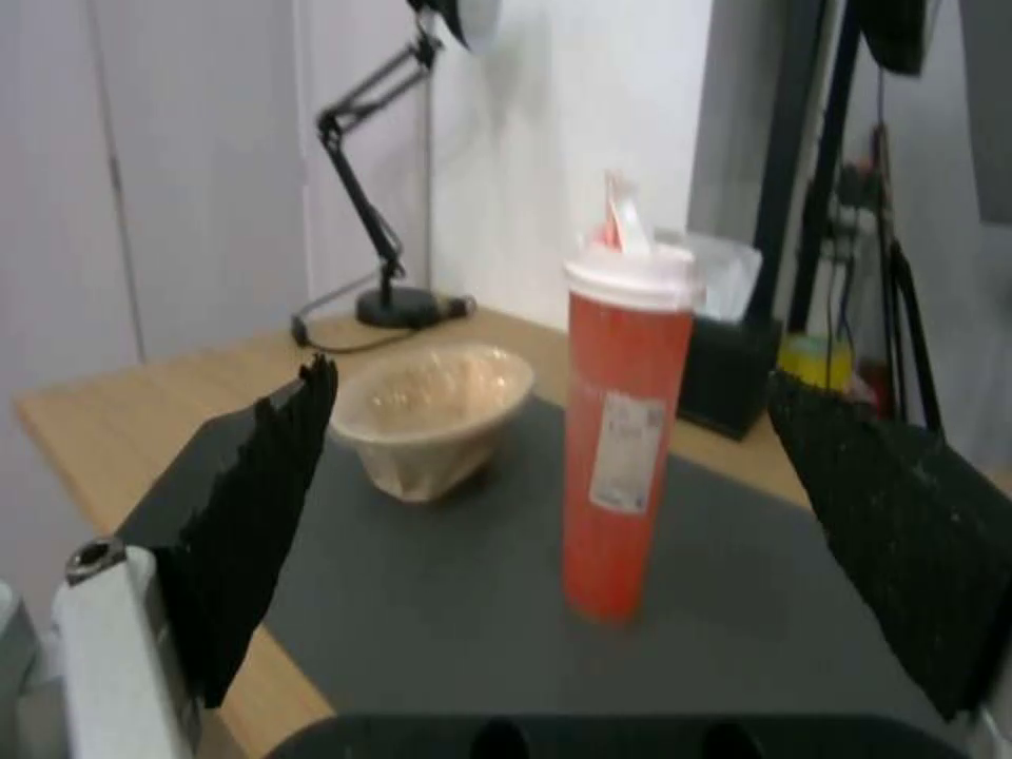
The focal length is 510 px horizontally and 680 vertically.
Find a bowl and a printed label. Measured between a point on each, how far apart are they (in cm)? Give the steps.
Bowl: pixel (423, 414), depth ≈ 52.9 cm
Printed label: pixel (634, 425), depth ≈ 31.1 cm
Offset in the image plane ≈ 16.4 cm
Depth offset = 52.9 - 31.1 = 21.8 cm
Total distance = √(offset in the image plane² + depth offset²) = √(16.4² + 21.8²) = 27.3 cm
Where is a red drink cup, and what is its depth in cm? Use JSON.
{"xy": [630, 304], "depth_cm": 28.8}
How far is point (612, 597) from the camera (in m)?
0.351
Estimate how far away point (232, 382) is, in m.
0.659
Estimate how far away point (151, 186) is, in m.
0.989
